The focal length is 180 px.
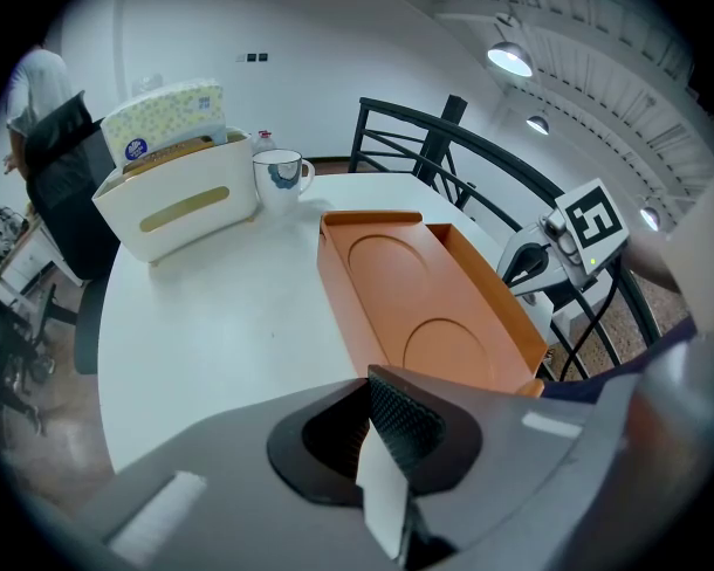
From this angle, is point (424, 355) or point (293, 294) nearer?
point (424, 355)

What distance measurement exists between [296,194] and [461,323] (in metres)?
0.286

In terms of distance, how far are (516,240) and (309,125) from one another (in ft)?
7.730

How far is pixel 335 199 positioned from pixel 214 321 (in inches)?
11.58

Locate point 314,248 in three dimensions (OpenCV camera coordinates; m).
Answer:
(-0.061, -0.052, 0.244)

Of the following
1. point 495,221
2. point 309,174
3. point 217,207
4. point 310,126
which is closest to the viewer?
point 217,207

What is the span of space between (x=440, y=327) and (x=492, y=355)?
0.191 ft

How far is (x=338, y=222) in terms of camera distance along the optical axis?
173 millimetres

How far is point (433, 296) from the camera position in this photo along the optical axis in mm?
149

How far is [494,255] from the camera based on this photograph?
0.361 m

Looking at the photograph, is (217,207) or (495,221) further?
(495,221)

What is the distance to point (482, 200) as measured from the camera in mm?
629

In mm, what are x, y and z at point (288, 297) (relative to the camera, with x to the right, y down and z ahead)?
(-78, 14, 193)

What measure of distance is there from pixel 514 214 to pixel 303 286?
261.1 centimetres

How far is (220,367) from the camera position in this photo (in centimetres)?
13.6

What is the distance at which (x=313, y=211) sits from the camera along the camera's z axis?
29.6 cm

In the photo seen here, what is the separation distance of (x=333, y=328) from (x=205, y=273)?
177 millimetres

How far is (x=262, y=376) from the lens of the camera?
0.143 metres

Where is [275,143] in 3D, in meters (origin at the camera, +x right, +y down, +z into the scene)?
(-0.900, -1.571, 1.539)

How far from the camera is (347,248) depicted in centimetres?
15.7

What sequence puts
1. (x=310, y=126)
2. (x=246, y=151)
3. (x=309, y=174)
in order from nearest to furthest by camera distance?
(x=246, y=151) → (x=309, y=174) → (x=310, y=126)

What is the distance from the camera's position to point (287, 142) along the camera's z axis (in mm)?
1608
